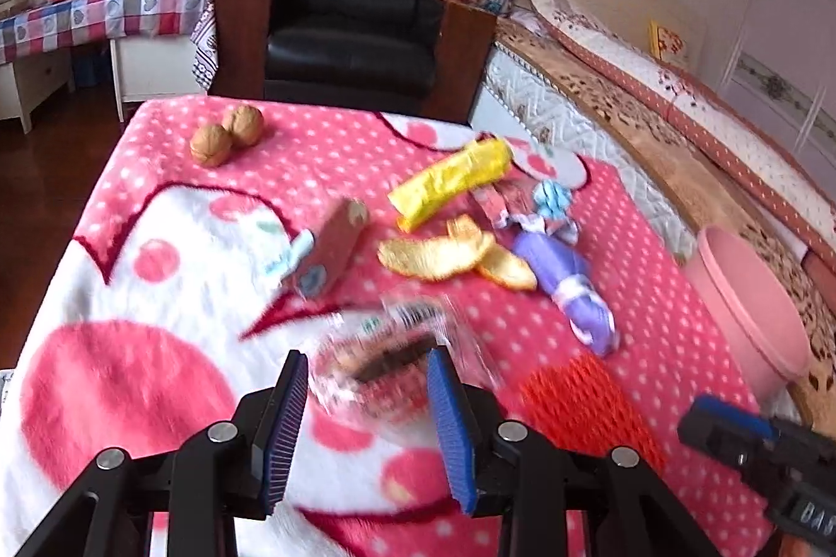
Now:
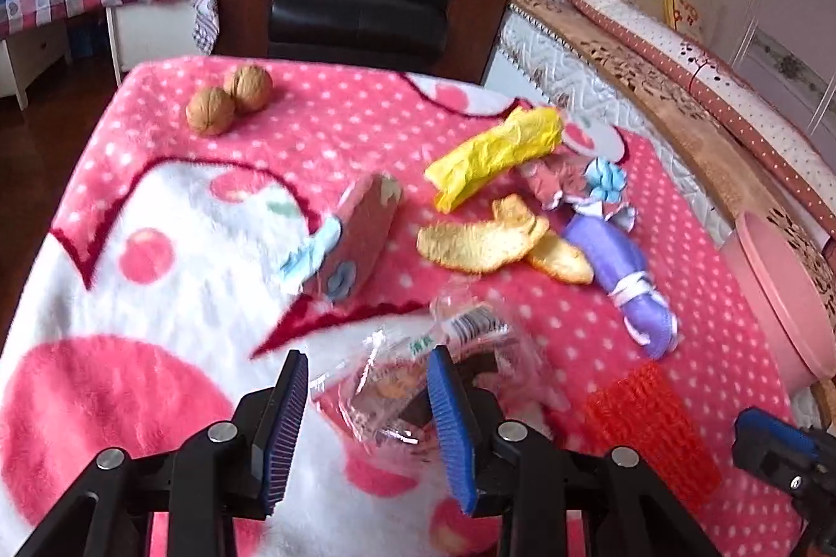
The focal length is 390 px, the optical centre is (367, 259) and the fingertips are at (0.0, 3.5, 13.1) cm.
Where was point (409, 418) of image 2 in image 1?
[360, 381]
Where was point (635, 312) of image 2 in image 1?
[576, 313]
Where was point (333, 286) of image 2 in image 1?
[306, 283]
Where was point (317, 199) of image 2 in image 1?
[298, 220]
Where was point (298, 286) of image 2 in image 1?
[277, 282]
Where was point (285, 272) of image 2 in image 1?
[267, 271]
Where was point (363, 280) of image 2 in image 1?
[332, 282]
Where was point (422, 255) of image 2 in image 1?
[383, 264]
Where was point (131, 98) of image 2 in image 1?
[142, 130]
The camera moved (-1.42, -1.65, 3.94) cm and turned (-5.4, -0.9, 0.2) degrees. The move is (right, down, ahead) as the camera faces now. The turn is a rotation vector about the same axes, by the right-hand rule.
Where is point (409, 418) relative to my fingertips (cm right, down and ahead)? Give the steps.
In image 1: (360, 381)
Lens distortion: too large to triangulate
Depth by eye ≈ 11.8 cm
Right of the camera ≈ 1.3 cm
Down from the camera ≈ 5.2 cm
Offset = (right, down, depth) - fingertips = (1.3, 5.2, 11.8) - (0.0, 3.5, 13.1) = (1.3, 1.7, -1.3) cm
Is that point where the fingertips would close? maybe
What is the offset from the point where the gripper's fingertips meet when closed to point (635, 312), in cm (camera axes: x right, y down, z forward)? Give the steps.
In image 1: (576, 313)
Lens distortion: too large to triangulate
Depth by eye ≈ 16.8 cm
Right of the camera ≈ 14.1 cm
Down from the camera ≈ 2.8 cm
Offset = (right, down, depth) - fingertips = (14.1, 2.8, 16.8) - (0.0, 3.5, 13.1) = (14.1, -0.7, 3.7) cm
Is that point where the fingertips would close? no
